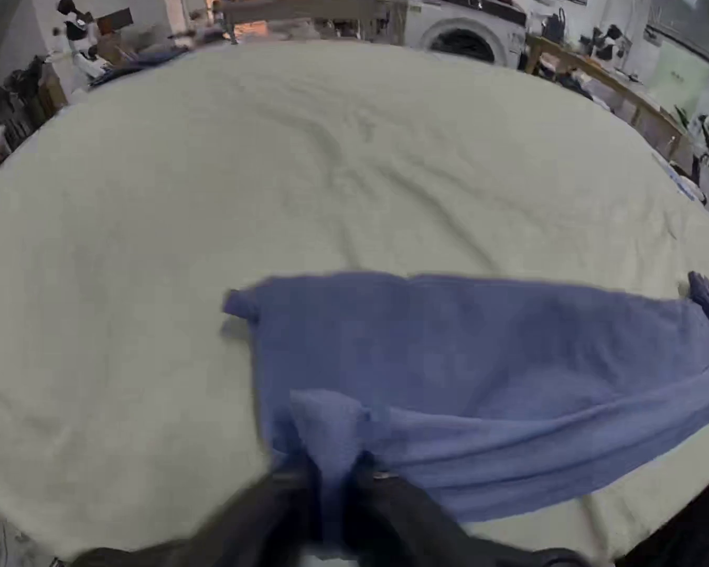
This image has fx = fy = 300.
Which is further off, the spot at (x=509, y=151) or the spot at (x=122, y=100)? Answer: The spot at (x=122, y=100).
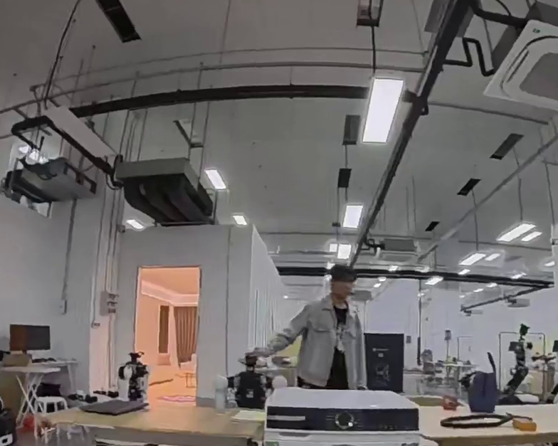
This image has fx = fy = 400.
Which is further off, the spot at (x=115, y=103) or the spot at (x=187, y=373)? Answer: The spot at (x=187, y=373).
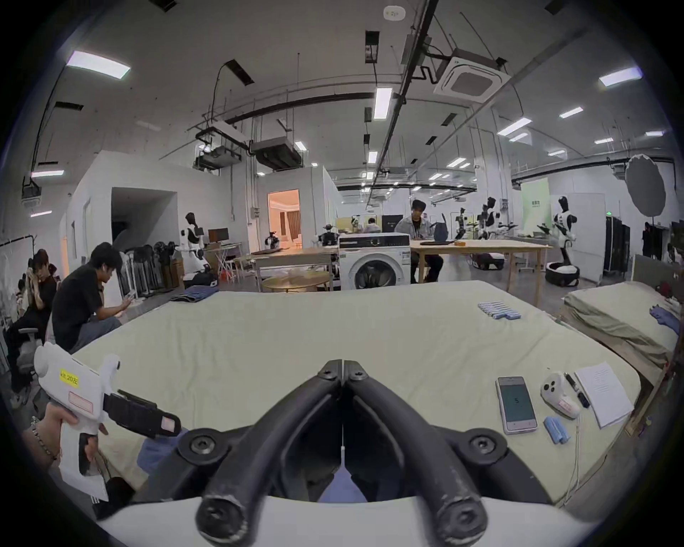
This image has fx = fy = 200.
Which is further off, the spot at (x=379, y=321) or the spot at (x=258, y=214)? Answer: The spot at (x=258, y=214).
